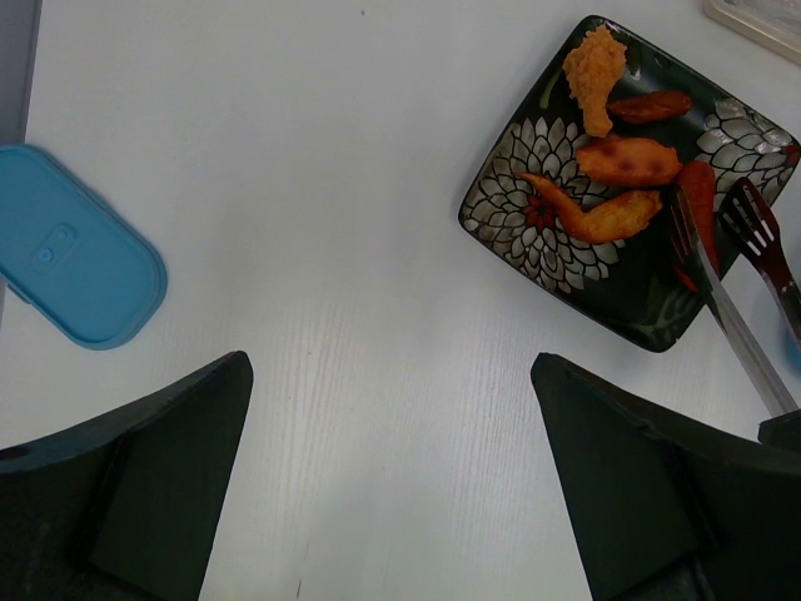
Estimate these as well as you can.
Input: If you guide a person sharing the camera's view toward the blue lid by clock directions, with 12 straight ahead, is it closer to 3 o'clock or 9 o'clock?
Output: 9 o'clock
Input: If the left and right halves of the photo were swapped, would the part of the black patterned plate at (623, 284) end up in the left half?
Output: Yes
